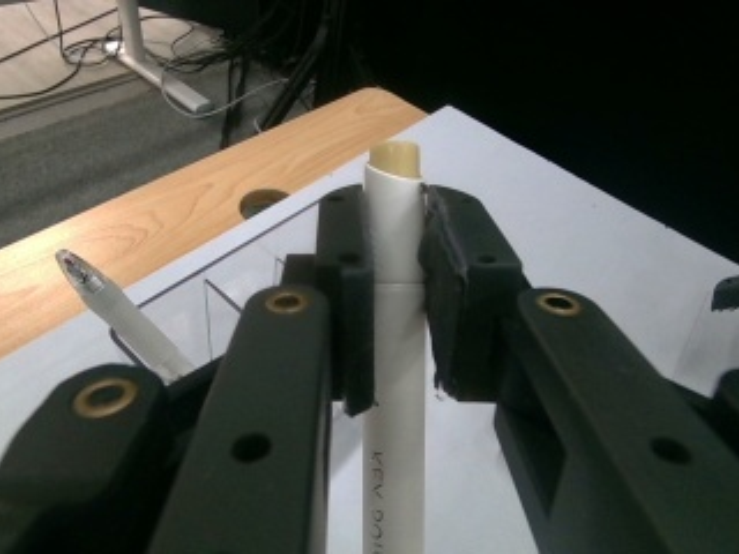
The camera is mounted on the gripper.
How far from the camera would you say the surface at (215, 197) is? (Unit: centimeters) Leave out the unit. 40.7
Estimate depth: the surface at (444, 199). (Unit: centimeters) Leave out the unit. 10.7
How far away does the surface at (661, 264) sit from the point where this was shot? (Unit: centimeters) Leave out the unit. 43.1
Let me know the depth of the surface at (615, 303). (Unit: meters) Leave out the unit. 0.385
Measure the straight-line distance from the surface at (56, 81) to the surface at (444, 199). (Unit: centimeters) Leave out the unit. 179.7
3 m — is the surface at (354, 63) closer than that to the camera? Yes
